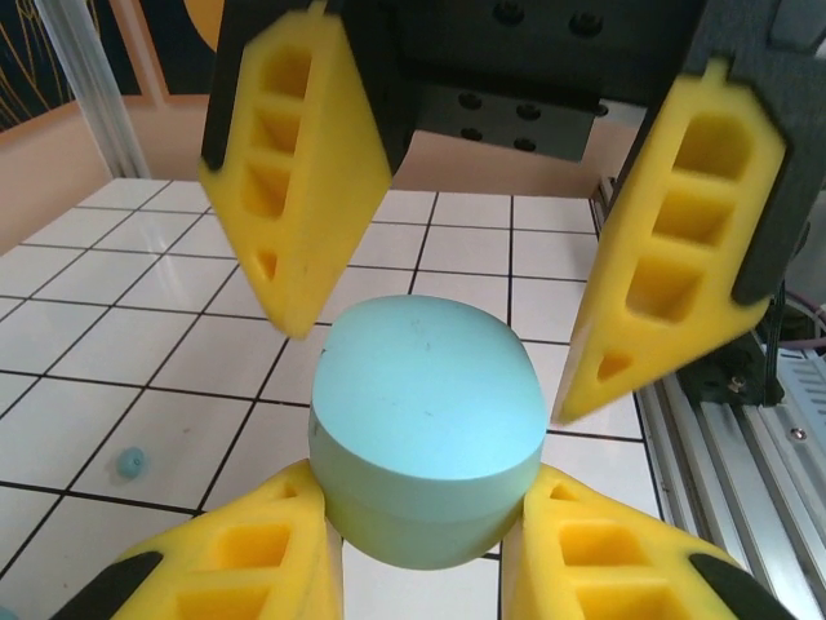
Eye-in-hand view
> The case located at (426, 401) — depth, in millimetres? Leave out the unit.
76
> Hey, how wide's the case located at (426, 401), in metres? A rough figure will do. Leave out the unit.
0.04
